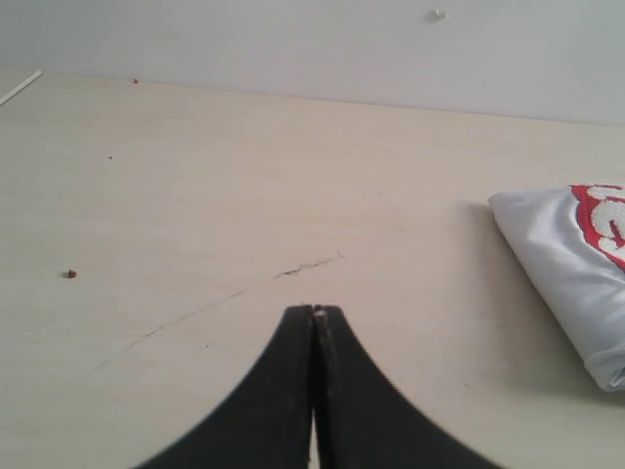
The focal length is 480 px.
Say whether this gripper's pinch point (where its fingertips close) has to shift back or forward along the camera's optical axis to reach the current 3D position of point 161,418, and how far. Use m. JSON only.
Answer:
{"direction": "forward", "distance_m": 0.158}

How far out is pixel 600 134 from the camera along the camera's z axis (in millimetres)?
651

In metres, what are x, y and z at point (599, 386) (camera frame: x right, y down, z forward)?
(0.179, 0.108, 0.302)

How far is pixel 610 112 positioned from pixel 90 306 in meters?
0.69

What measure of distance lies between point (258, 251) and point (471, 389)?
0.19 meters

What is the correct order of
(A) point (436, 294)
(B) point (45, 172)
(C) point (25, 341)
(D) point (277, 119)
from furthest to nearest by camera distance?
(D) point (277, 119), (B) point (45, 172), (A) point (436, 294), (C) point (25, 341)

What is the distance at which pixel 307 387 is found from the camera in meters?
0.08

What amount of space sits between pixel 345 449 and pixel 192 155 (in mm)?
485

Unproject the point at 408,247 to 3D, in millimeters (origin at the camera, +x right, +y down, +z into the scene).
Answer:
(86, 31, 422)

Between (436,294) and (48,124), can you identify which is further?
(48,124)

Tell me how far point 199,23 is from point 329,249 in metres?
0.38

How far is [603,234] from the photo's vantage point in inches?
15.03

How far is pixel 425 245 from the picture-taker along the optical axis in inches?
16.77

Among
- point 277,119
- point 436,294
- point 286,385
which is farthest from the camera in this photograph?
point 277,119

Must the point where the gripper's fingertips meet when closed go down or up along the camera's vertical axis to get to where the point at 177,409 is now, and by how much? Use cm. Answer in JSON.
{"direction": "down", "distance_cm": 8.3}

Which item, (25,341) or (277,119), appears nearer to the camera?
(25,341)

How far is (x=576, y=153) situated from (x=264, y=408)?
63.0 cm

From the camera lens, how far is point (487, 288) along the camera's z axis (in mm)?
387

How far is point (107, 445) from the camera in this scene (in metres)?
0.26

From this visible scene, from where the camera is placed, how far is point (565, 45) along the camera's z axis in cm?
61.8

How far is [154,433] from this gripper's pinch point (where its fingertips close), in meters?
0.20

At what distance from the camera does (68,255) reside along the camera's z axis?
379 mm

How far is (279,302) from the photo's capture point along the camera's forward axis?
35.6 cm

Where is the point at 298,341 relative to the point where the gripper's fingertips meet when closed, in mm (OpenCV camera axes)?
(-4, -6, -24)

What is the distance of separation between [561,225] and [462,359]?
15.1cm

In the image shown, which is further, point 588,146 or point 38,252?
point 588,146

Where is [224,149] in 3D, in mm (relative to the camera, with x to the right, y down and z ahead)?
(-97, -71, 537)
